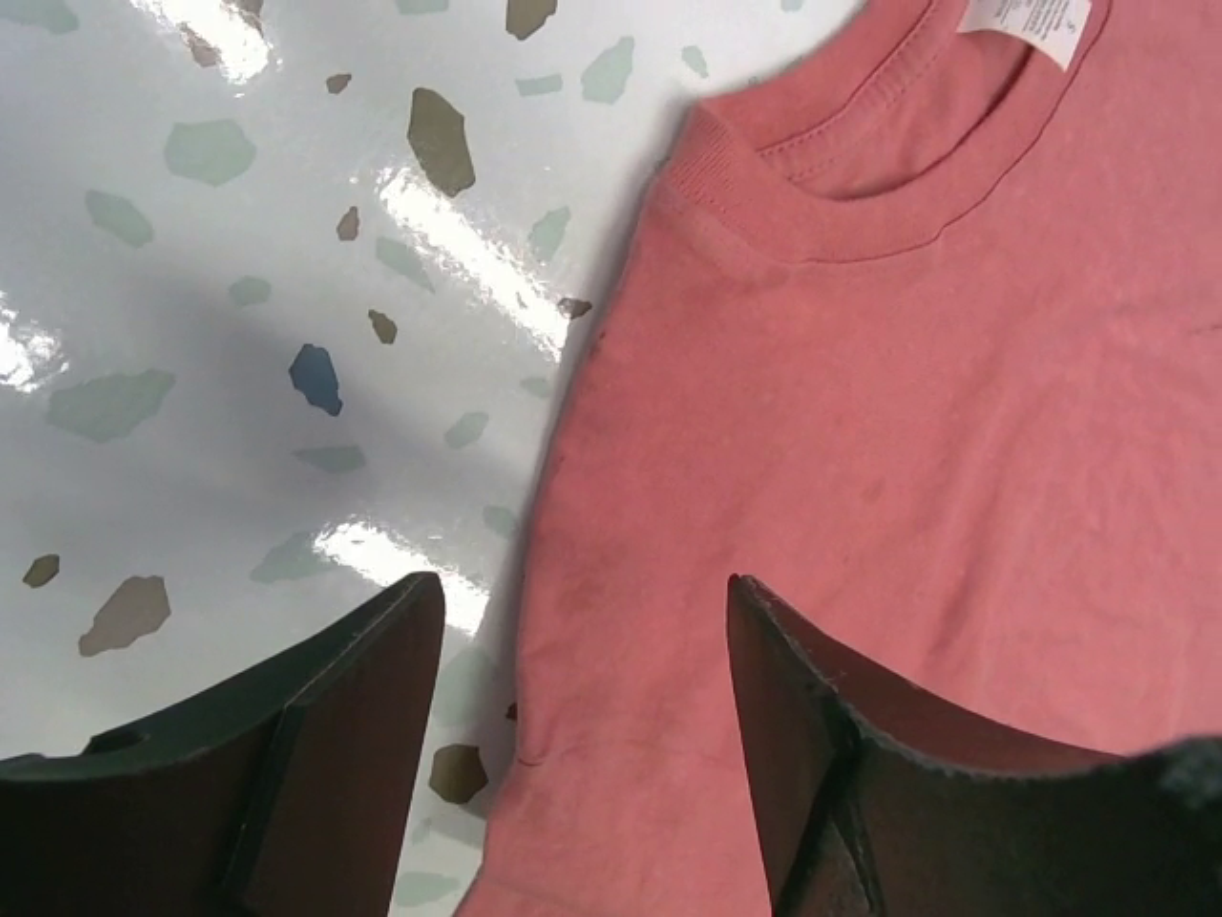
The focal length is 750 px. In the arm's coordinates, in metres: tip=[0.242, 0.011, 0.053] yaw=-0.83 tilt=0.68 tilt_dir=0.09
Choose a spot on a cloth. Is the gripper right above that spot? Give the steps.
Cloth: at (902, 373)
Going straight down, the gripper lands at: (507, 510)
Gap right in the image ≈ 0.132 m
Gap up in the image ≈ 0.024 m
Image right, in the arm's axes = (cos(yaw), sin(yaw)) = (cos(-0.83), sin(-0.83)) = (0.675, -0.738)
Image up, in the arm's axes = (-sin(yaw), cos(yaw)) = (0.738, 0.675)
Move = gap right × image right + gap up × image up = 0.132 × (0.675, -0.738) + 0.024 × (0.738, 0.675) = (0.107, -0.081) m
New position = tip + move = (0.242, 0.011) + (0.107, -0.081) = (0.349, -0.070) m
Distance to move = √(0.107² + (-0.081)²) = 0.134 m
Lined up (within 0.02 m)? 0.134 ≥ 0.02, so no
